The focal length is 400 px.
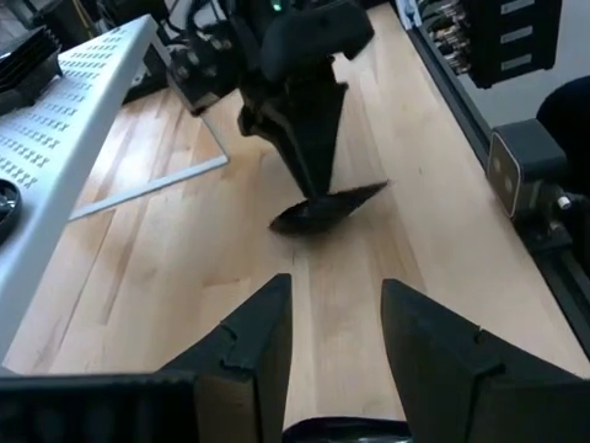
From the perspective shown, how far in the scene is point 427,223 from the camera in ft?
0.932

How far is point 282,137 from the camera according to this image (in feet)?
1.070

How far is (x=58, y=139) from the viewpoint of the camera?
0.216 meters

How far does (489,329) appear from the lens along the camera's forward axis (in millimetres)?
221

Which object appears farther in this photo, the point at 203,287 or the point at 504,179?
the point at 203,287

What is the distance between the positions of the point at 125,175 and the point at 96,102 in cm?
27.9

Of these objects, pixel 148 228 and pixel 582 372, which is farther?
pixel 148 228

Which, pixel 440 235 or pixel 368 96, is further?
pixel 368 96

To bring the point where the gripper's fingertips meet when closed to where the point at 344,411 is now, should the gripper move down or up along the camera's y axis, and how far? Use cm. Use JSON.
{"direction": "down", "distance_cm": 8.6}

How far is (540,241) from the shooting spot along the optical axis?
23.6cm

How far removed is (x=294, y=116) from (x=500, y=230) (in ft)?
0.519

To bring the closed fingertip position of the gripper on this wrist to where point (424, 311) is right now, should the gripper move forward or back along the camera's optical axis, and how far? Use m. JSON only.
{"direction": "back", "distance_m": 0.027}

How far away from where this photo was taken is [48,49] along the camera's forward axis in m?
0.282

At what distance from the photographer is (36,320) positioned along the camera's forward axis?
36.7 cm

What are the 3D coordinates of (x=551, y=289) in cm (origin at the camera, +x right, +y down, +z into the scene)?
(14.8, 3.9, 22.5)

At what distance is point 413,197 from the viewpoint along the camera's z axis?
0.303m

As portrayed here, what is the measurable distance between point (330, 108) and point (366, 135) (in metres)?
0.103

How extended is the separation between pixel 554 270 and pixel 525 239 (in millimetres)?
24

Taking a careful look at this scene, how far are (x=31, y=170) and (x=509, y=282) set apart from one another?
0.886 ft

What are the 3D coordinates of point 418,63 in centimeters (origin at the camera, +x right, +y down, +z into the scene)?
(13.3, -17.0, 42.6)

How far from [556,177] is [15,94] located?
339 millimetres

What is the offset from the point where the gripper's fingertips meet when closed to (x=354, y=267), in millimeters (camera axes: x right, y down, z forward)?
(30, 13, 173)

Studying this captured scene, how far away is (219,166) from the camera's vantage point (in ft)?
1.410

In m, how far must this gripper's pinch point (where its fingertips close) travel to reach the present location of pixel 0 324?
0.113

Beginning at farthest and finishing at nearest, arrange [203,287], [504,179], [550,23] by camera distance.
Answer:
[550,23]
[203,287]
[504,179]

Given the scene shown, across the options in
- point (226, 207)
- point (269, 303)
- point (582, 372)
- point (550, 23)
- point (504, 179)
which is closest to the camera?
point (269, 303)

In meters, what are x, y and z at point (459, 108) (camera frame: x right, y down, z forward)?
(0.147, -0.101, 0.354)
